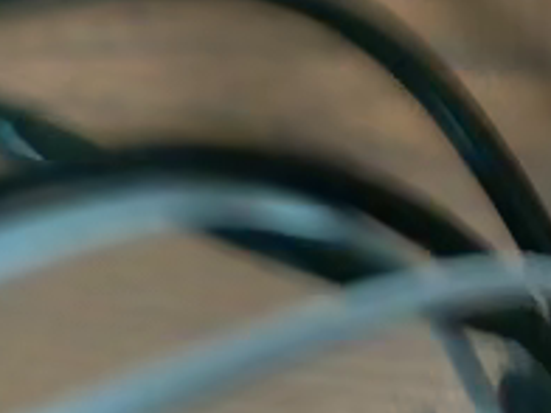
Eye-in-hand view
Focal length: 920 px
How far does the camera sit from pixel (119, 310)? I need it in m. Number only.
0.240
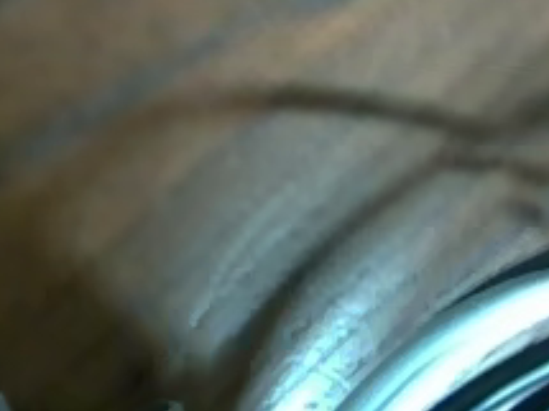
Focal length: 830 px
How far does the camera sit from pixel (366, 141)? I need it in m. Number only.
0.111
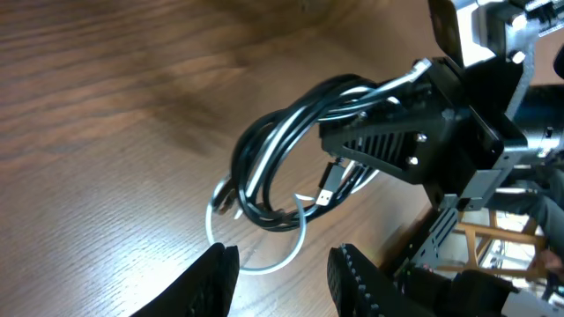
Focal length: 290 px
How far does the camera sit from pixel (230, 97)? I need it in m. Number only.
0.310
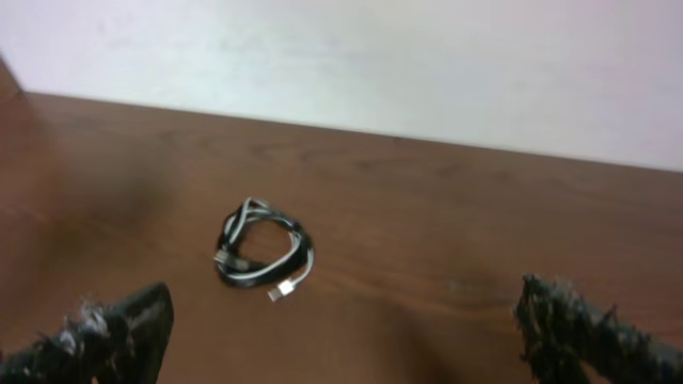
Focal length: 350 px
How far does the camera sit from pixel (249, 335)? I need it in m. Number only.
0.360
